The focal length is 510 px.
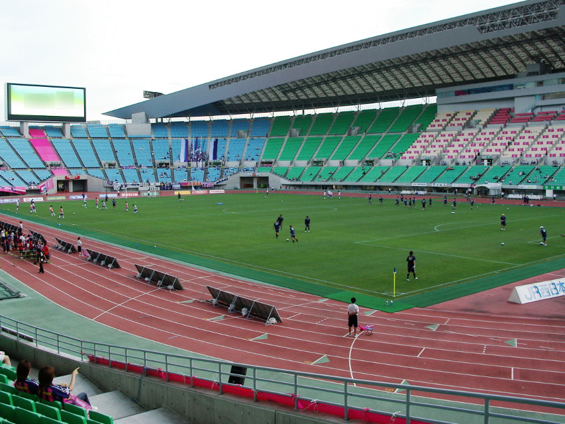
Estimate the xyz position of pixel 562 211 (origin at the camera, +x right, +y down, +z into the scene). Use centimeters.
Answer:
(2588, -3, 4798)

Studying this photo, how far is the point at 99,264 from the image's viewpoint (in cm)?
2566

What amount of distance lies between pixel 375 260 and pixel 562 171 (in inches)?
1827

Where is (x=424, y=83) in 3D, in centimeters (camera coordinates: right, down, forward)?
(2160, -1955, 7830)

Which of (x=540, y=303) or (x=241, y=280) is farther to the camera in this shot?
(x=241, y=280)

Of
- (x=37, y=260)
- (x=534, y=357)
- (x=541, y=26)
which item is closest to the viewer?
(x=534, y=357)

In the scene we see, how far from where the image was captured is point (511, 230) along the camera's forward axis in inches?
1387

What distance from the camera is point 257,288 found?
20.9 m

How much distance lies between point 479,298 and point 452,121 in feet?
219

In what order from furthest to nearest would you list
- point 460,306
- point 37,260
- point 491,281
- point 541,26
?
point 541,26
point 37,260
point 491,281
point 460,306

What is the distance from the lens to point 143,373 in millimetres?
9937

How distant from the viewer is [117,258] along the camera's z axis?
27247 mm

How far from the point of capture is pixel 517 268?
78.2ft

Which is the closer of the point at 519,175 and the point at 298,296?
the point at 298,296

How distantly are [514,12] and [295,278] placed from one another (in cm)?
4623

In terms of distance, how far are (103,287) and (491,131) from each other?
218ft

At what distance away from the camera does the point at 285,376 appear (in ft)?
39.7

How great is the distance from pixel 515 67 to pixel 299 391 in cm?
7138

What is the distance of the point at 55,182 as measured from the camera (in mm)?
78671

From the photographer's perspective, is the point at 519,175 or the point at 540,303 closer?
the point at 540,303

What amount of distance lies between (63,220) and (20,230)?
1388 cm

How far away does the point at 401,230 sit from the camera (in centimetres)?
3580

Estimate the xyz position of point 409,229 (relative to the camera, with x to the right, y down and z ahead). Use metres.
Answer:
(8.92, 1.24, 36.38)
